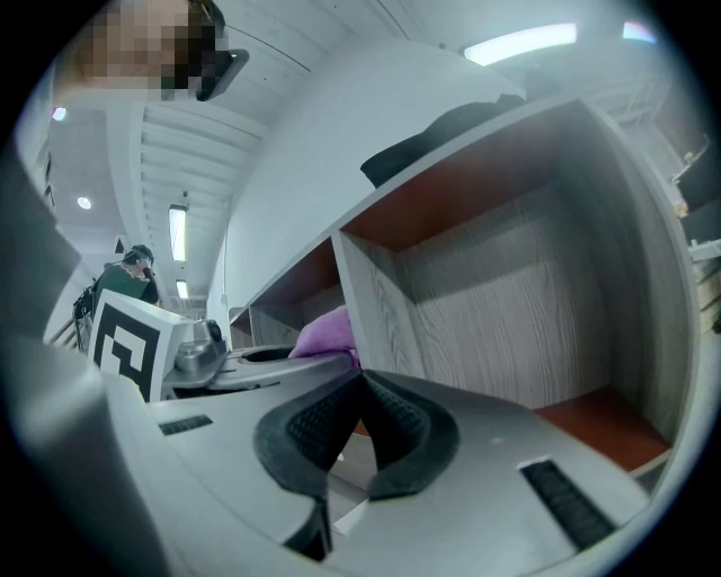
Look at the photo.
The z-distance from the camera to the surface at column 383, row 152 is 19.4 cm.
The 3D distance between the surface at column 414, row 196 and the surface at column 316, row 138 comes to 58.9 cm.
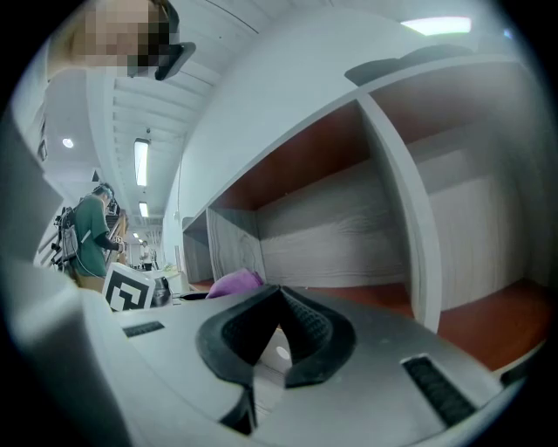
The z-distance from the camera to the surface at column 260, row 169 is 17.7 cm.
The 3D distance between the surface at column 368, row 261 and the surface at column 194, row 261 comes to 57.2 cm.
